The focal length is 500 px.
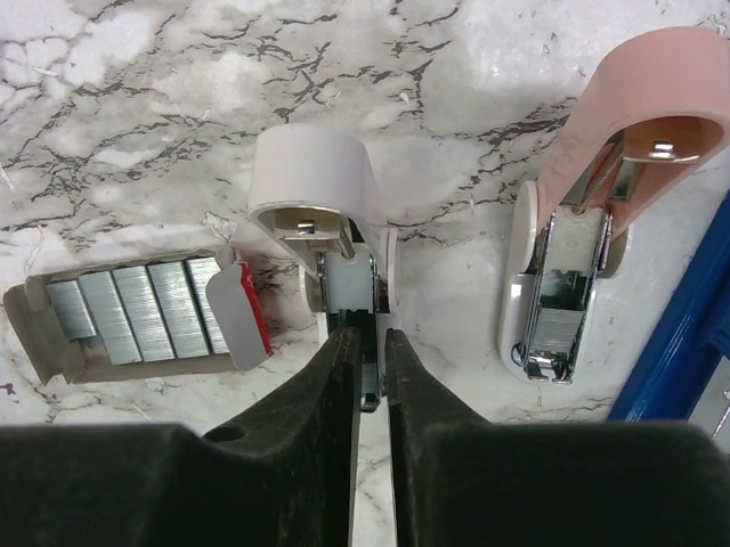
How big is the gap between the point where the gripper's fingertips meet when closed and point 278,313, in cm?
4.0

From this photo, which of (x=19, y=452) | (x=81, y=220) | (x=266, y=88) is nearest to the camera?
(x=19, y=452)

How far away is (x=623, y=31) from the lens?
0.13m

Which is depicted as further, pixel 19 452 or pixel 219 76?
pixel 219 76

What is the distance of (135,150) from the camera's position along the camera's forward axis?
0.16 m

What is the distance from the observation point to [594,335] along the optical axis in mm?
159

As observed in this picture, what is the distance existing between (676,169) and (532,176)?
0.06m

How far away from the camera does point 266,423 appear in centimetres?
7.9

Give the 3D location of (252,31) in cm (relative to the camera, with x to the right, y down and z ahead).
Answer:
(-3.2, -7.0, 14.5)

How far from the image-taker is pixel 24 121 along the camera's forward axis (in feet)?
0.54

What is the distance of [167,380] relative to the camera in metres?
0.19

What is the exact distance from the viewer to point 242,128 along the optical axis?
0.15 m

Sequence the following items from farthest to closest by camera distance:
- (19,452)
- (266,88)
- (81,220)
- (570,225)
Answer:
(81,220) > (266,88) > (570,225) > (19,452)

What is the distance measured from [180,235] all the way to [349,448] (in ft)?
0.31

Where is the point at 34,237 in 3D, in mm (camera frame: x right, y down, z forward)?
(-114, -12, 176)

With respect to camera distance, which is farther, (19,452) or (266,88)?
(266,88)

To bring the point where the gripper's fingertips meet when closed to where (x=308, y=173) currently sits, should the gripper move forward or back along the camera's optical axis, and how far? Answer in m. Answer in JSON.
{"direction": "back", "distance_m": 0.064}

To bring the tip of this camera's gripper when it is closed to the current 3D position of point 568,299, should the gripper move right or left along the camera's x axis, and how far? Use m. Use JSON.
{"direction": "right", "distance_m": 0.056}

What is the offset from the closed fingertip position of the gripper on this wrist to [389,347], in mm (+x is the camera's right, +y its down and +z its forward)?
(4, -1, -26)

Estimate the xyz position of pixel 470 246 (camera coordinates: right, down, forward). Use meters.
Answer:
(0.034, -0.008, 0.156)

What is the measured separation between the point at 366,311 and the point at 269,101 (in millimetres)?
70

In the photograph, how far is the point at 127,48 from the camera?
0.15m

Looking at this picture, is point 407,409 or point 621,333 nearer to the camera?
point 407,409

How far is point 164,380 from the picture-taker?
188 mm

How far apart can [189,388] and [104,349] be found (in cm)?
3.3

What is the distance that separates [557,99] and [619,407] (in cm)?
10.3

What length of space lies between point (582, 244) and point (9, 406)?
0.722 ft
